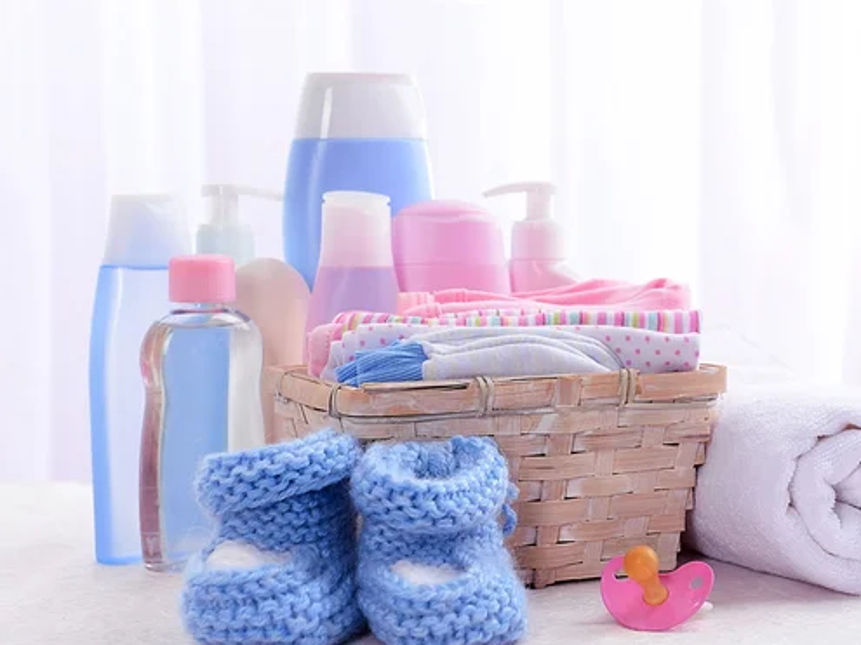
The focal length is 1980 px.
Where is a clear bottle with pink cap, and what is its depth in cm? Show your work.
Pixel: (195, 402)
Endpoints: (167, 569), (220, 256)
Size in pixels = sqrt((220 - 167)^2 + (569 - 256)^2) = 317 px
True size ≈ 15.0 cm
Depth = focal length * true size / size in pixels = 1980 * 15.0 / 317 = 93.7 cm
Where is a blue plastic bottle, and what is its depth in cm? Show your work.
Pixel: (120, 360)
Endpoints: (106, 562), (141, 197)
Size in pixels = sqrt((141 - 106)^2 + (562 - 197)^2) = 367 px
True size ≈ 17.8 cm
Depth = focal length * true size / size in pixels = 1980 * 17.8 / 367 = 96.0 cm
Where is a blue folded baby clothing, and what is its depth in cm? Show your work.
Pixel: (479, 357)
Endpoints: (336, 371), (614, 353)
Size in pixels = sqrt((614 - 336)^2 + (371 - 353)^2) = 279 px
True size ≈ 12.2 cm
Depth = focal length * true size / size in pixels = 1980 * 12.2 / 279 = 86.6 cm
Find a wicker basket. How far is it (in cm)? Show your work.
Pixel: (550, 449)
Endpoints: (268, 393), (693, 480)
Size in pixels = sqrt((693 - 268)^2 + (480 - 393)^2) = 434 px
True size ≈ 19.3 cm
Depth = focal length * true size / size in pixels = 1980 * 19.3 / 434 = 88.1 cm
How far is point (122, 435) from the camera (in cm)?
95.5
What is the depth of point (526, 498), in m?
0.87
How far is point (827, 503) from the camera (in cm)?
85.9
